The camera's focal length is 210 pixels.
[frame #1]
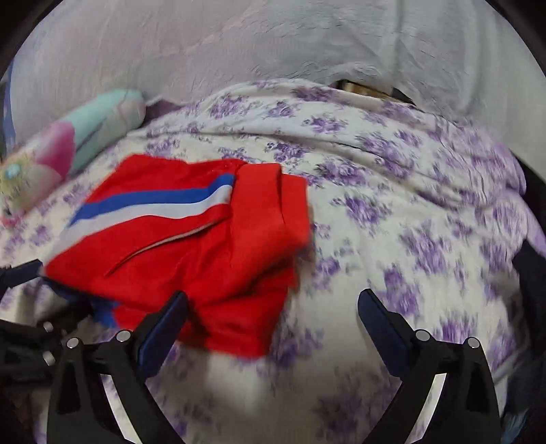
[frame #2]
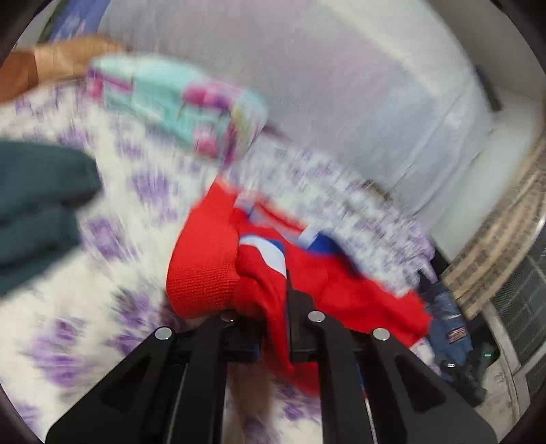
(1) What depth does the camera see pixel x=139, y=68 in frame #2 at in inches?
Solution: Approx. 10.3 in
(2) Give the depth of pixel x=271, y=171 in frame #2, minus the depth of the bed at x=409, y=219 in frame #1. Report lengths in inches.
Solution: 12.3 in
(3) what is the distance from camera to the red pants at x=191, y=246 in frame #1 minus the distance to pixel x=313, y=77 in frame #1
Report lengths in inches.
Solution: Approx. -7.5 in
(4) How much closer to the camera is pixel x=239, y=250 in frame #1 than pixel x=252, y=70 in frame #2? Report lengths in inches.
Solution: 18.2 in
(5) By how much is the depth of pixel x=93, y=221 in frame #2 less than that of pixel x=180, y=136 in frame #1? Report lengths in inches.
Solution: 7.6 in
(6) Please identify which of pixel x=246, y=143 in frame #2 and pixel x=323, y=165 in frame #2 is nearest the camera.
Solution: Pixel x=246, y=143 in frame #2
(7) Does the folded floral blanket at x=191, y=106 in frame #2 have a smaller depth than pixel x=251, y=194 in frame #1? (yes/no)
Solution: No
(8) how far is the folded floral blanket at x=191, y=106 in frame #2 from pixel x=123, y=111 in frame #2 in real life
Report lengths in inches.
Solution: Approx. 5.3 in
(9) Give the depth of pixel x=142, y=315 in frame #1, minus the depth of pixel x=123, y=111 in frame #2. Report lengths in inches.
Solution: -6.6 in
